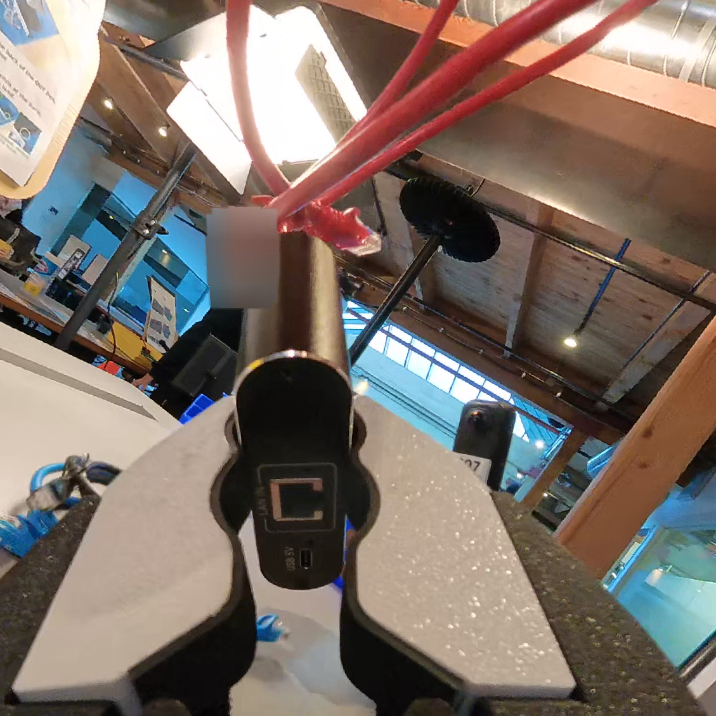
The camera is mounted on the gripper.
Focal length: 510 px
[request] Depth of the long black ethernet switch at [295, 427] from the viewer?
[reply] Somewhere near 10.6 centimeters.
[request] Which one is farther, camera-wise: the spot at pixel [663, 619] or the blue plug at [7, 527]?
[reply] The spot at pixel [663, 619] is deeper.
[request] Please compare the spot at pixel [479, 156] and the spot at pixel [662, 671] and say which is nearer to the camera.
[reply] I'd say the spot at pixel [662, 671].
